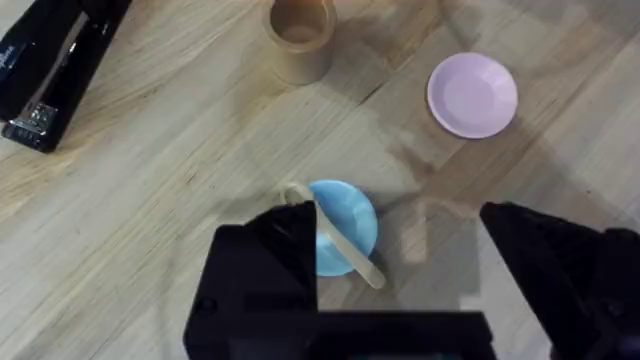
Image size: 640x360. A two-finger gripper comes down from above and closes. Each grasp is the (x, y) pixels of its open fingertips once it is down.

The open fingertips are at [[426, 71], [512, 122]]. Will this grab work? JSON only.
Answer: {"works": true}

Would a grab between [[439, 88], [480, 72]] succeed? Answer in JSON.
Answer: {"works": false, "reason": "too_narrow"}

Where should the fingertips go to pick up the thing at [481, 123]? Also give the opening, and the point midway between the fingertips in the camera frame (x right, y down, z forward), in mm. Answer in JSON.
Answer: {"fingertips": [[432, 64], [504, 135]], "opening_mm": 90, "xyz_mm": [137, -76, 330]}

